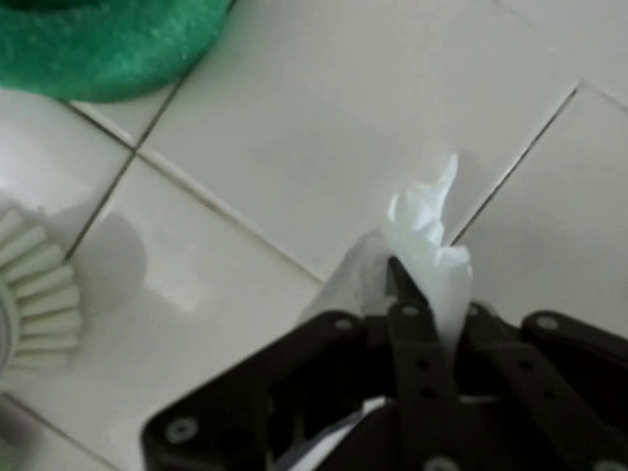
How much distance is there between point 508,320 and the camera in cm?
17.5

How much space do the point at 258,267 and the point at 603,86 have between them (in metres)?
0.135

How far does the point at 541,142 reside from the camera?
0.538 ft

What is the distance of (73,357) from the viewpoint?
18.8 cm

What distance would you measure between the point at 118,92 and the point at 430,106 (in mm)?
101

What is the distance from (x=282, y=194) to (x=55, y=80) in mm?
76

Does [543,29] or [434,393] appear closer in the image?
[434,393]

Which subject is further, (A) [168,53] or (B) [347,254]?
(B) [347,254]

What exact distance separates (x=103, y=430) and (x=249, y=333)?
0.237 feet

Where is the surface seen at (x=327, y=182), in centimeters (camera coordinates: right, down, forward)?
(0.5, -1.9, 17.1)

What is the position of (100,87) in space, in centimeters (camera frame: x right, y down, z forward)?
(-6.1, -4.2, 13.9)

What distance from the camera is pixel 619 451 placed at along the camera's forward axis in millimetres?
71

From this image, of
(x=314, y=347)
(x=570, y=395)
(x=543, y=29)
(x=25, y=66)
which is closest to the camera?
(x=570, y=395)

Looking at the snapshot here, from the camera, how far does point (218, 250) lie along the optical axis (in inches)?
6.98

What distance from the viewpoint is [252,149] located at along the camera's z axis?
0.171m

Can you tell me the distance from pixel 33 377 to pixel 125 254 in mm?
64

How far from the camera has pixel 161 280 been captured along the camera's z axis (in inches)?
7.11

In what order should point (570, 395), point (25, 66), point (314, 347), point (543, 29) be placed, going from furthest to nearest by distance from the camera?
point (543, 29)
point (25, 66)
point (314, 347)
point (570, 395)

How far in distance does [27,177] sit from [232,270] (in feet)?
0.266

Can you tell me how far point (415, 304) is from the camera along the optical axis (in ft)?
0.430

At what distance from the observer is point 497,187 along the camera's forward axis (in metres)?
0.168

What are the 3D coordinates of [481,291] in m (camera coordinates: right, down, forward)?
(0.061, 0.020, 0.174)

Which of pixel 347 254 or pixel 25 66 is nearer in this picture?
pixel 25 66
